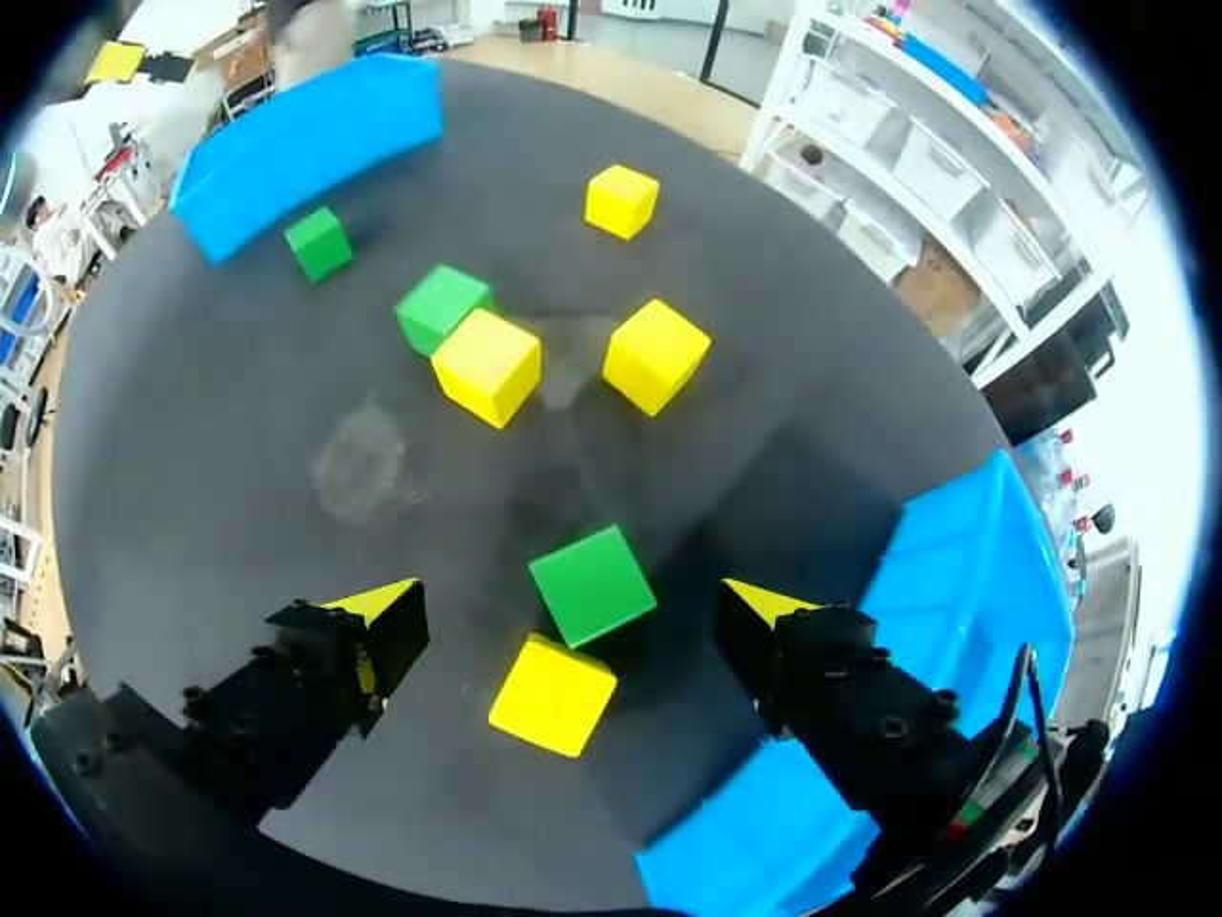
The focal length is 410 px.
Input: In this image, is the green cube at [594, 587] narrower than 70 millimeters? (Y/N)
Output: Y
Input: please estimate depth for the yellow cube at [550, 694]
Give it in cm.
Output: 9.9 centimeters
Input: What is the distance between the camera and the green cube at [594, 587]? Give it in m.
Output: 0.113 meters
